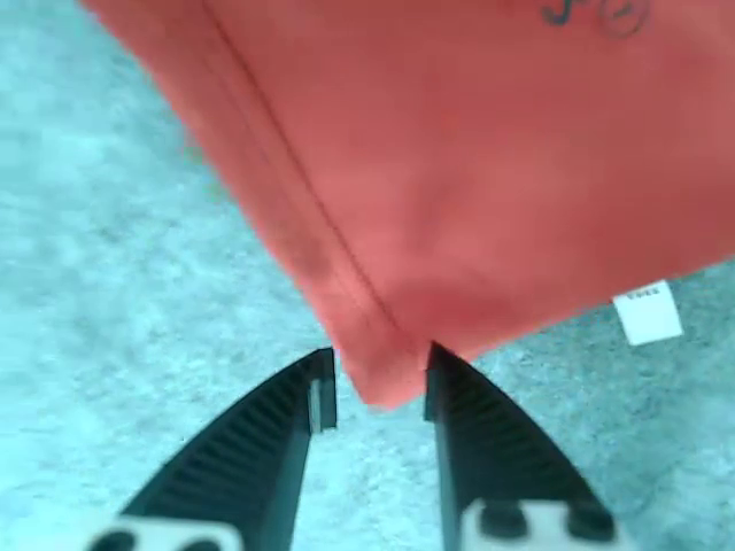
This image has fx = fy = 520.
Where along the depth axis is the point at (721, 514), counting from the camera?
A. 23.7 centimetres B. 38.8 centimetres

A

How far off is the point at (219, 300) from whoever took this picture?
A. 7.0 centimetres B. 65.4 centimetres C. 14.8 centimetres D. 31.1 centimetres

C

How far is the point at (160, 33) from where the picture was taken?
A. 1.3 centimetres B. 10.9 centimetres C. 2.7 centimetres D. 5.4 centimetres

B

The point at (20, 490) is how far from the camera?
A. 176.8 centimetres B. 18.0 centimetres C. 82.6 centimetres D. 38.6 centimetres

B

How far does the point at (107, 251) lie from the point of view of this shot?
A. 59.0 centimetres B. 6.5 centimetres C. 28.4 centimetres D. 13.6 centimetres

D

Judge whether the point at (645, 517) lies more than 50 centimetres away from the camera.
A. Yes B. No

B

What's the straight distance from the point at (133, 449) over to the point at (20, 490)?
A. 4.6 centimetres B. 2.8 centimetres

A

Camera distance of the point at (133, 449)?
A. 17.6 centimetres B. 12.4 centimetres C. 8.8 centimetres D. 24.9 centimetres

A

